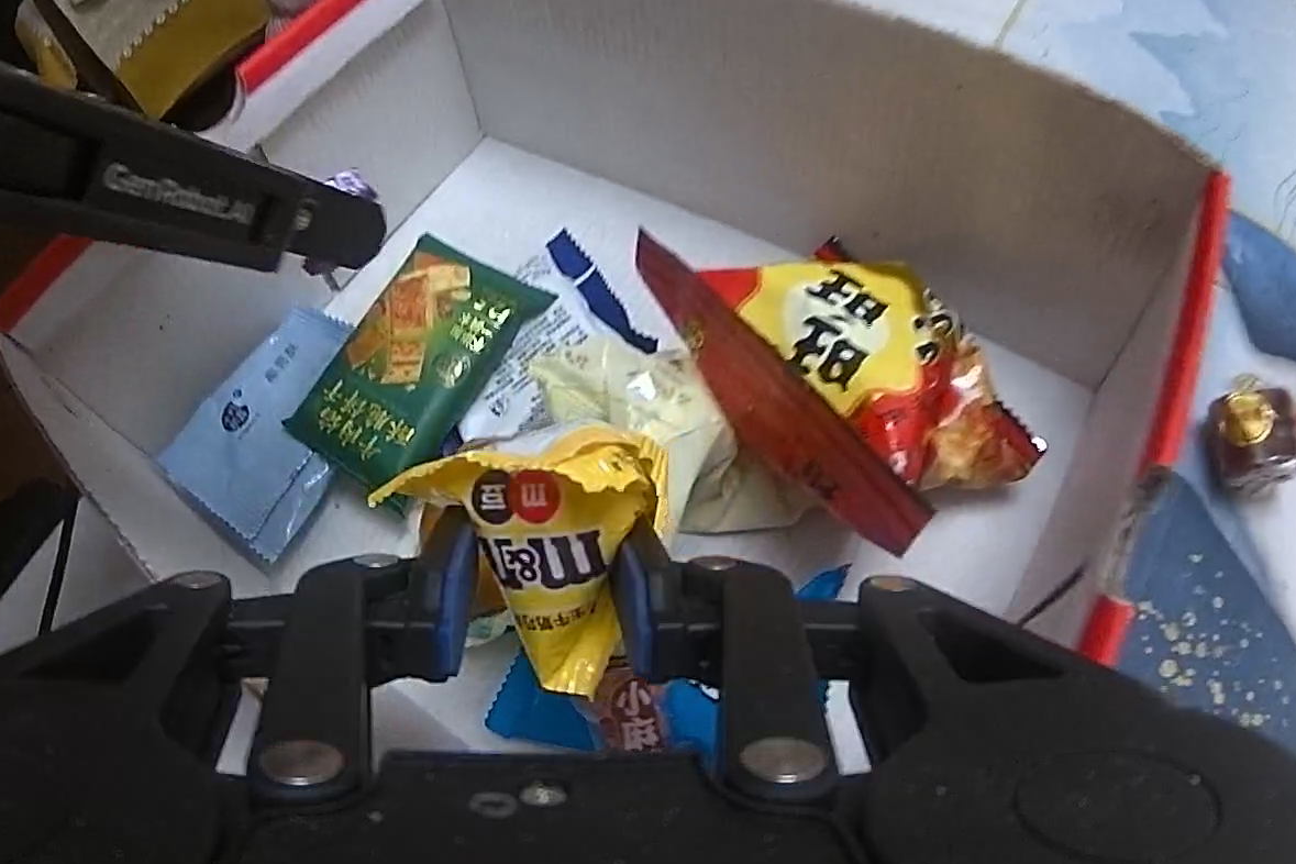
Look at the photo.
How far does the yellow snack bag lie from the point of view of this shot? Measure in cm.
Roughly 12.3 cm.
What is the true length of the small sweet at (425, 347), not its size in pixels? Measure in cm.
About 8.2 cm, I think.
Please tell me the depth of the blue packet at (254, 482) as seen from the camera. Measure in cm.
Somewhere near 25.3 cm.
